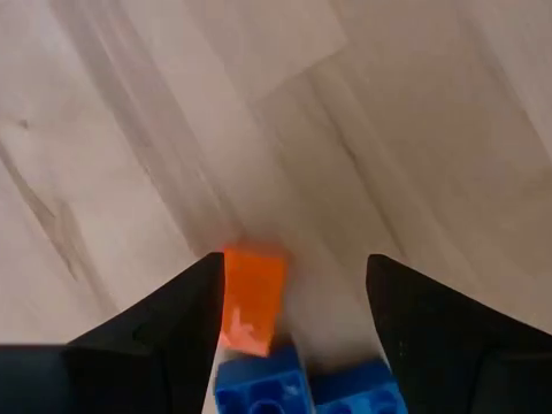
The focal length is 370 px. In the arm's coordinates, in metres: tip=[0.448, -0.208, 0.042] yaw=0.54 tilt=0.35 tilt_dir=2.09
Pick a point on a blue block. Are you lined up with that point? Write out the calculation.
Blue block: at (259, 383)
Spot straight below the gripper: (288, 255)
Offset right in the picture ~ -0.013 m
Offset up in the picture ~ -0.043 m
Picture right, in the arm's axes = (cos(yaw), sin(yaw)) = (cos(0.54), sin(0.54)) = (0.858, 0.514)
Picture up, in the arm's axes = (-sin(yaw), cos(yaw)) = (-0.514, 0.858)
Move = offset right * picture right + offset up * picture up = -0.013 * (0.858, 0.514) + (-0.043) * (-0.514, 0.858) = (0.011, -0.044) m
Target = tip + move = (0.448, -0.208) + (0.011, -0.044) = (0.459, -0.252) m
Distance to move = sqrt(0.011**2 + (-0.044)**2) = 0.045 m
Lined up (within 0.02 m)? 0.045 >= 0.02, so no
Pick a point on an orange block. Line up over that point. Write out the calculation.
Orange block: at (254, 266)
Spot straight below the gripper: (288, 255)
Offset right in the picture ~ -0.014 m
Offset up in the picture ~ 0.000 m
Picture right, in the arm's axes = (cos(yaw), sin(yaw)) = (cos(0.54), sin(0.54)) = (0.858, 0.514)
Picture up, in the arm's axes = (-sin(yaw), cos(yaw)) = (-0.514, 0.858)
Move = offset right * picture right + offset up * picture up = -0.014 * (0.858, 0.514) + 0.000 * (-0.514, 0.858) = (-0.012, -0.007) m
Target = tip + move = (0.448, -0.208) + (-0.012, -0.007) = (0.436, -0.215) m
Distance to move = sqrt((-0.012)**2 + (-0.007)**2) = 0.014 m
Lined up before the move (within 0.02 m)? 0.014 < 0.02, so yes
